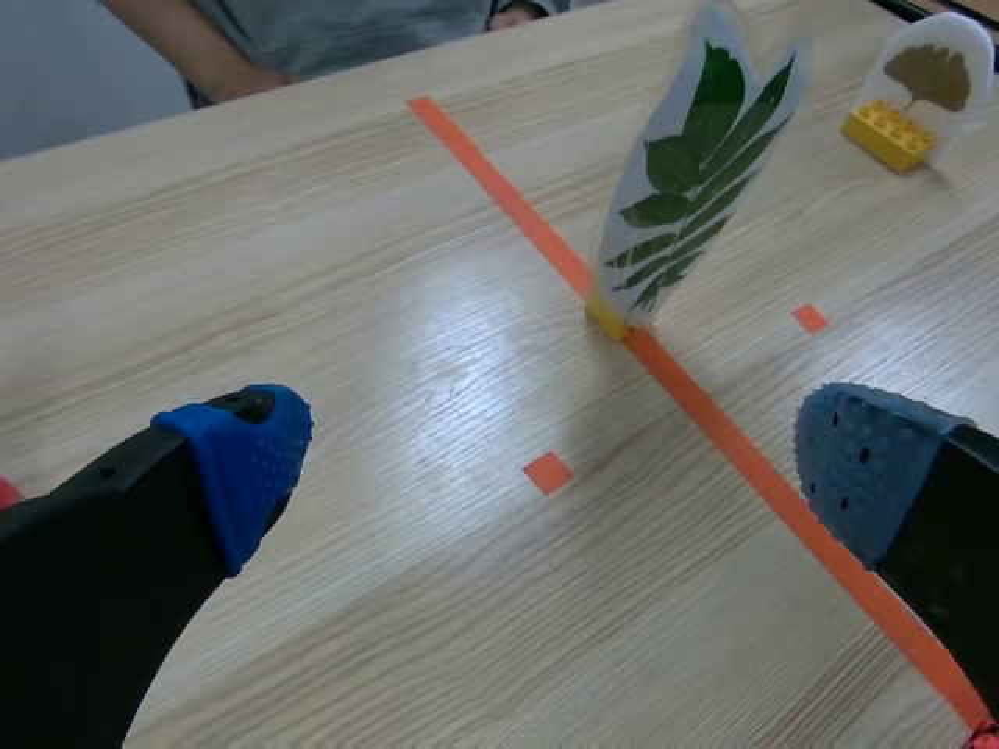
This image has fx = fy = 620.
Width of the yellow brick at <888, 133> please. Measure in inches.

I'd put it at 1.6 in.

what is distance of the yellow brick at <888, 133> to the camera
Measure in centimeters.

The depth is 48.0 cm.

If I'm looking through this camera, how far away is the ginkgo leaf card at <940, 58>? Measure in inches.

17.6 in from the camera.

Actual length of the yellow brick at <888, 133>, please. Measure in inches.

Roughly 2.6 in.

